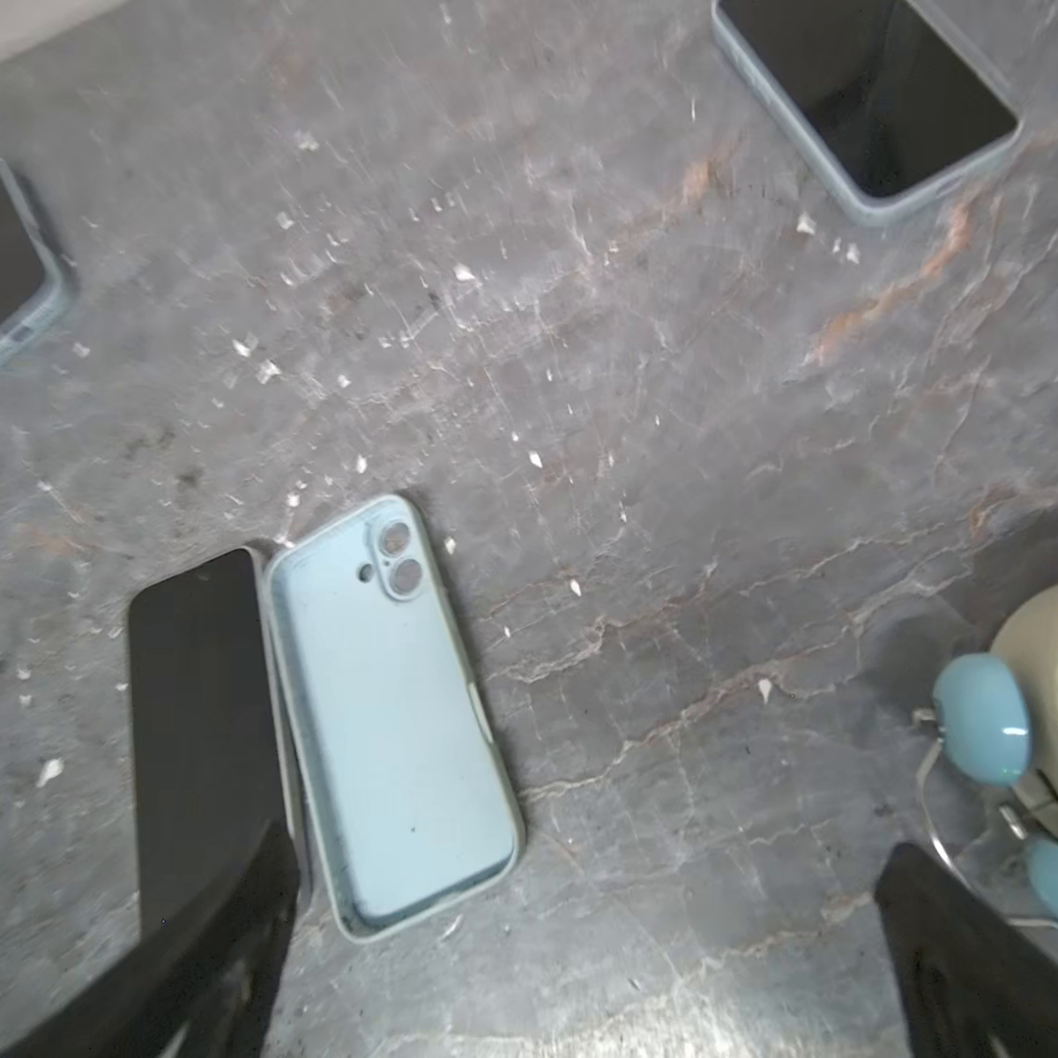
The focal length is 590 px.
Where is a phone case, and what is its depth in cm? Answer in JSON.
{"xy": [411, 799], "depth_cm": 22.7}
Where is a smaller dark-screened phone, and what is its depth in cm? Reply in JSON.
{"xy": [211, 747], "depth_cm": 24.7}
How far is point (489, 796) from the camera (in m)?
0.221
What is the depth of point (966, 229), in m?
0.244
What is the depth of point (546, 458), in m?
0.256
